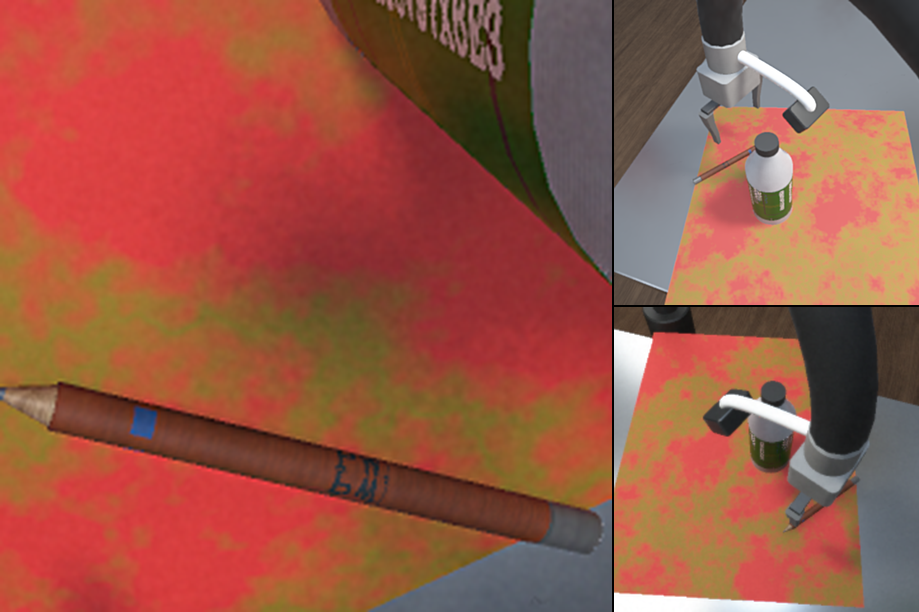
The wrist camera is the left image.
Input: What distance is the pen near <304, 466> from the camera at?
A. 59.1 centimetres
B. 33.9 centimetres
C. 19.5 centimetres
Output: C. 19.5 centimetres
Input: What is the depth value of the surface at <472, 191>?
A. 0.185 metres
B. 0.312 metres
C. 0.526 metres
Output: A. 0.185 metres
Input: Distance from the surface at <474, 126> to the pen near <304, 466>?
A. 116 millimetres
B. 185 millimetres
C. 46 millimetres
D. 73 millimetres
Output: A. 116 millimetres
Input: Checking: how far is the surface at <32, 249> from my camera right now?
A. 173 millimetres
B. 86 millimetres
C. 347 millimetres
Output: A. 173 millimetres
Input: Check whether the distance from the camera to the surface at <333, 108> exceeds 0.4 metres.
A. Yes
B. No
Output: B. No
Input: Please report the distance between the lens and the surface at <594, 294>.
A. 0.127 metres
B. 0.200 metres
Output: B. 0.200 metres
